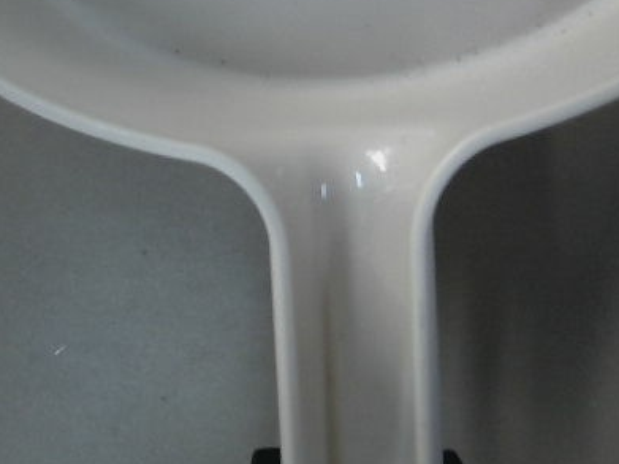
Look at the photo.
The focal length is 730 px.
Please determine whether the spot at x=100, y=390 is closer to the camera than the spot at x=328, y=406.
No.

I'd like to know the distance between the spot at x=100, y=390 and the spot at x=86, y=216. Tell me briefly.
They're about 2.1 inches apart.

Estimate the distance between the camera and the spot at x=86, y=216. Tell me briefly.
Approximately 8.4 inches.

